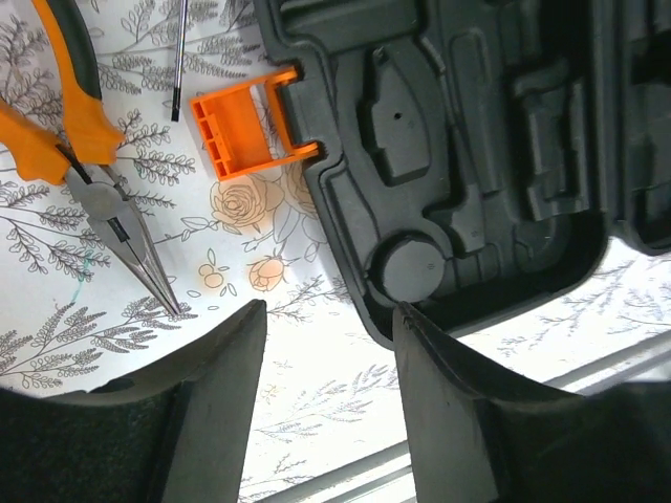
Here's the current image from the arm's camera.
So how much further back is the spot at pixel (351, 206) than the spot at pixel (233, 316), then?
The spot at pixel (351, 206) sits deeper in the scene than the spot at pixel (233, 316), by 5.4 centimetres.
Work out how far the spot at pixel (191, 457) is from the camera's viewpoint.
The camera's distance to the spot at pixel (191, 457) comes out to 7.7 centimetres.
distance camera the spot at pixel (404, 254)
The depth of the spot at pixel (404, 254) is 20.2 centimetres.
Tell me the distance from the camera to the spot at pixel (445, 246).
The camera sees the spot at pixel (445, 246) at a depth of 21.4 centimetres.
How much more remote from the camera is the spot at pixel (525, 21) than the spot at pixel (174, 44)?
The depth offset of the spot at pixel (525, 21) relative to the spot at pixel (174, 44) is 2.7 centimetres.
